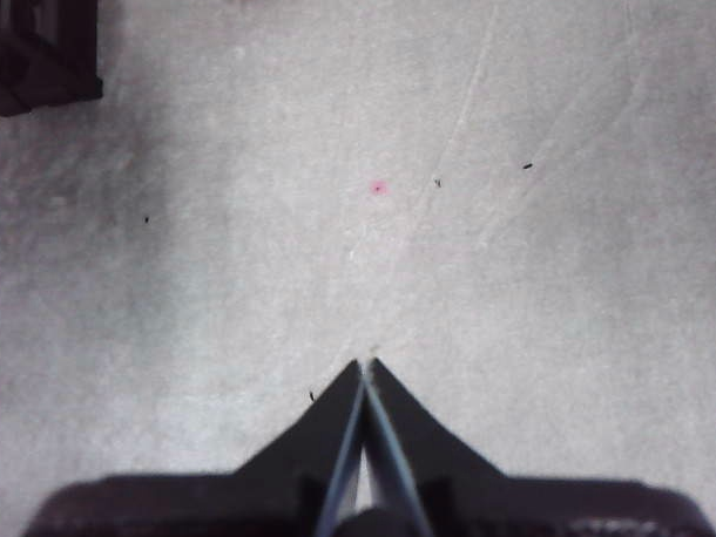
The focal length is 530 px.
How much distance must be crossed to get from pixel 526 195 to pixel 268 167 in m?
0.17

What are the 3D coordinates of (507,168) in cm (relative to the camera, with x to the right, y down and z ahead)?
(8.9, -6.0, 31.4)

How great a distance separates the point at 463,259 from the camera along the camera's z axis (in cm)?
31.1

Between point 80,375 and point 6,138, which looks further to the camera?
point 6,138

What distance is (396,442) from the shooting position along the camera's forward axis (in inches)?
3.48

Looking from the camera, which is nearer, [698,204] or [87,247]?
[698,204]

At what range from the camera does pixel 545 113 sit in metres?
0.31

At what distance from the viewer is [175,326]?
345 millimetres

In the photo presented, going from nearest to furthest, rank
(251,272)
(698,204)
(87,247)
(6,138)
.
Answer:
(698,204) < (251,272) < (87,247) < (6,138)

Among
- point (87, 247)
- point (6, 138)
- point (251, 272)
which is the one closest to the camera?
point (251, 272)

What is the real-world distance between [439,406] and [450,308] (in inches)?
2.20

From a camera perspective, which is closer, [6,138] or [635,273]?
[635,273]

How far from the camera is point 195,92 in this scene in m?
0.37

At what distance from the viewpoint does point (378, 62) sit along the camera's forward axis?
0.34 m

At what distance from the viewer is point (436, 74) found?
334 millimetres

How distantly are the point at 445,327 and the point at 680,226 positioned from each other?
139mm

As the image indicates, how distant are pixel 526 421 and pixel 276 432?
14.5cm

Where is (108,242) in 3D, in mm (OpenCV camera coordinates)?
(-171, -18, 367)

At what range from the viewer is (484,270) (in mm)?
307

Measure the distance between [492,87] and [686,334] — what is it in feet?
0.58

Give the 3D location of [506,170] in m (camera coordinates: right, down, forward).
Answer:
(0.088, -0.058, 0.314)

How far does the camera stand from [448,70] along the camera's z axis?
332 mm

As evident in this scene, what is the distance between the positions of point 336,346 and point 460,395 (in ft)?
0.26
